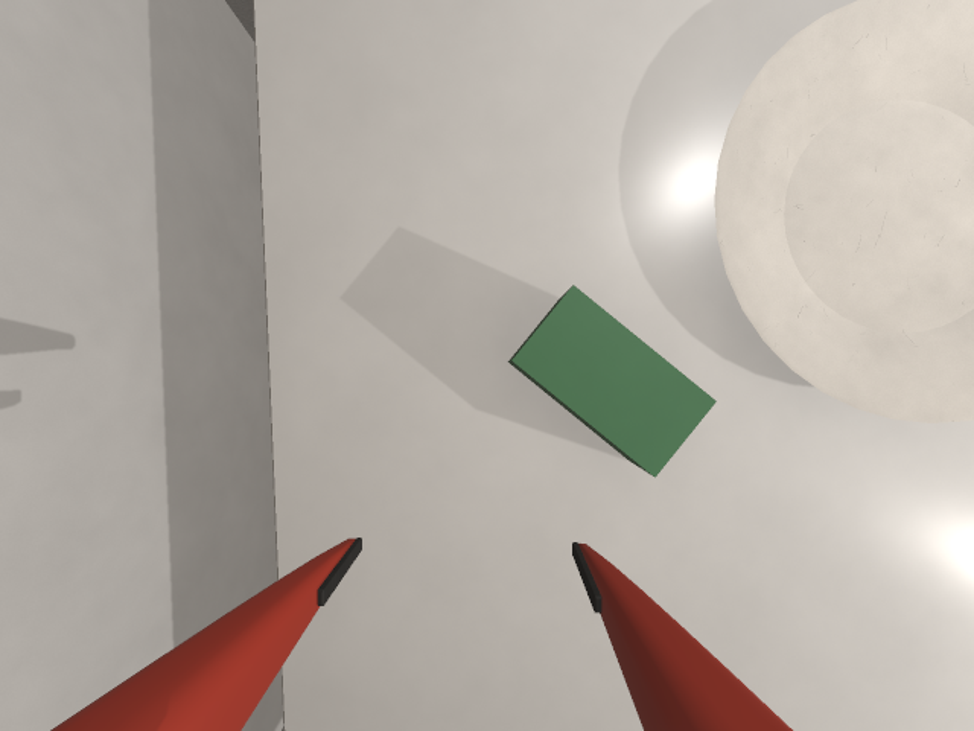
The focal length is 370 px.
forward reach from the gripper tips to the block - 6.7cm
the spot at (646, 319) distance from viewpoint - 24.2cm
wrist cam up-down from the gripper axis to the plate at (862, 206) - 16.8cm up
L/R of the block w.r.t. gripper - right
